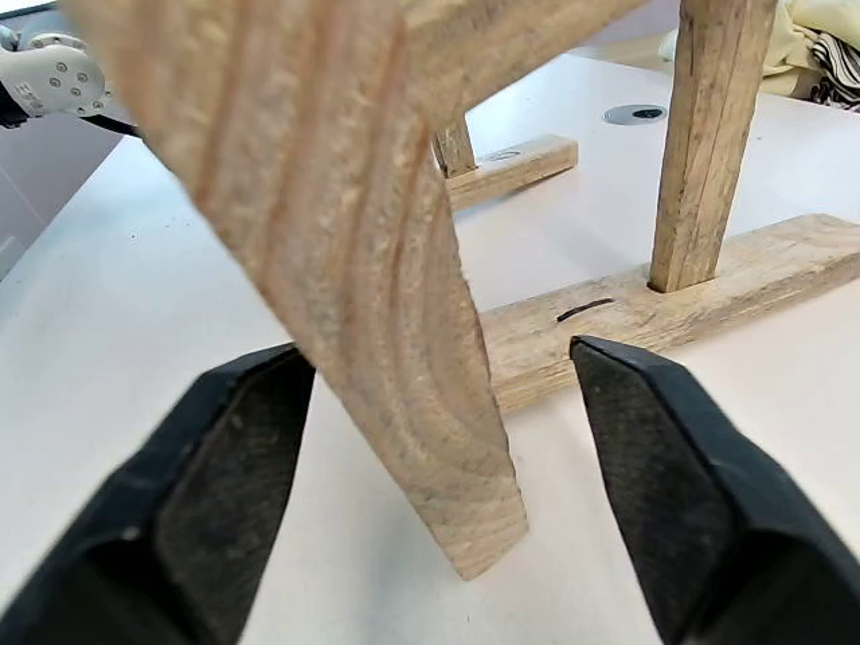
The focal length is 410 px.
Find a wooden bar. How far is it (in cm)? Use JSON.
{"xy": [723, 36], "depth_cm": 11.9}
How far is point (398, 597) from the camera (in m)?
0.118
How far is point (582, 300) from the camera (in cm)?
18.1
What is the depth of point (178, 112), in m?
0.054
